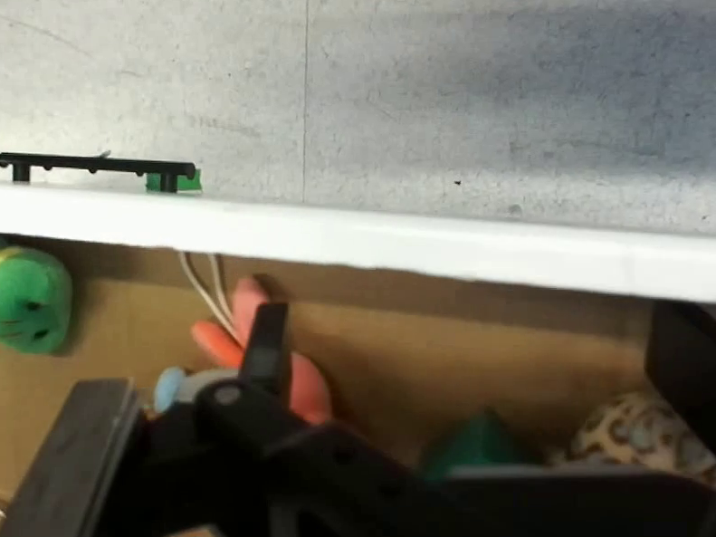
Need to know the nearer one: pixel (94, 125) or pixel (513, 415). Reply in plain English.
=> Pixel (513, 415) is in front.
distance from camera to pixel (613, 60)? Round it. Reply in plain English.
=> About 63 centimeters from the camera.
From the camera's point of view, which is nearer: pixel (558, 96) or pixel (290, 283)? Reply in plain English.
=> The closer one is pixel (290, 283).
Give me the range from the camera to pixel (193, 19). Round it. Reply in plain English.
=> Pixel (193, 19) sits about 76 centimeters away.
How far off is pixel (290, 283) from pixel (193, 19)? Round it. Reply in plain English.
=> That's roughly 64 centimeters.
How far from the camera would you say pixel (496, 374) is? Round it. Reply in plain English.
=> It's 21 centimeters away.
